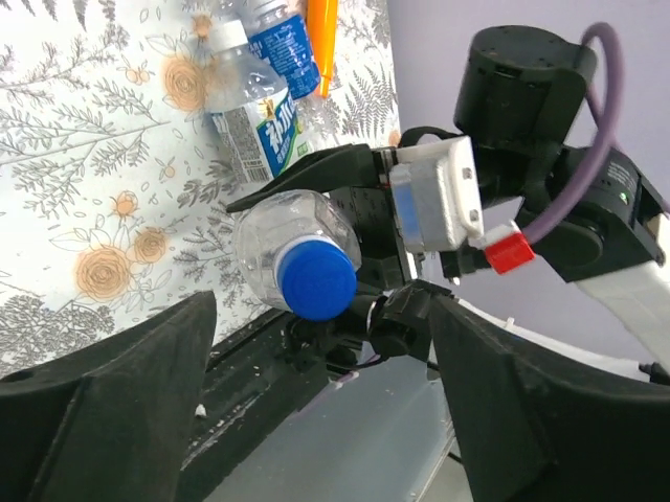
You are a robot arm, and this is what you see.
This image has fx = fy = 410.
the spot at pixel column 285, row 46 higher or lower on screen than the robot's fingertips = higher
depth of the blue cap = 15.5 centimeters
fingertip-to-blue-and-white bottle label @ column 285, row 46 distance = 29.5 centimeters
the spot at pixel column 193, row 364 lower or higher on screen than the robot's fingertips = lower
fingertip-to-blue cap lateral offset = left by 0.3 centimeters
